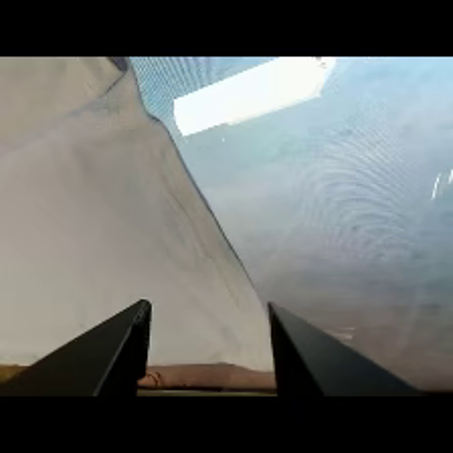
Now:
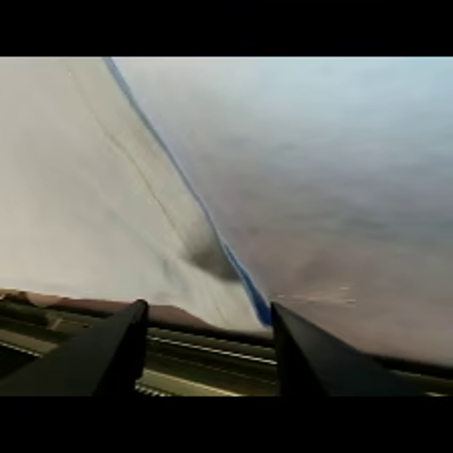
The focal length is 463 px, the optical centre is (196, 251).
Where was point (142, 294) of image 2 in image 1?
[197, 358]
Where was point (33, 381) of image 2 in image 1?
on the gripper
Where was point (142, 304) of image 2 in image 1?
on the gripper
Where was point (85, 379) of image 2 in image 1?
on the gripper
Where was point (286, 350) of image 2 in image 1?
on the gripper
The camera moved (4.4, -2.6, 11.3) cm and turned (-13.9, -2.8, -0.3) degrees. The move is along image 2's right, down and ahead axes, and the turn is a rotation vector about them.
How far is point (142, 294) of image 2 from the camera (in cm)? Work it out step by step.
Match in image 1: (197, 358)
Lens distortion: small
With the camera's turn undone = (197, 358) rotated by (13.9, 2.8, 0.3) degrees = (219, 244)
Disparity in x = 219 - 142 = 77 px
Pixels from centre = 219 - 196 = 23 px
Depth = (focal length * move right - pixels from centre * move ahead) / disparity = (463 * 4.4 - 23 * 11.3) / 77 = (2037.2 - 259.9) / 77 = 1777.3 / 77 = 23.1 cm
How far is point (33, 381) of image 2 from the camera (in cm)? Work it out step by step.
Match in image 1: it moves with the camera, so can't triangulate
Depth: about 10.4 cm
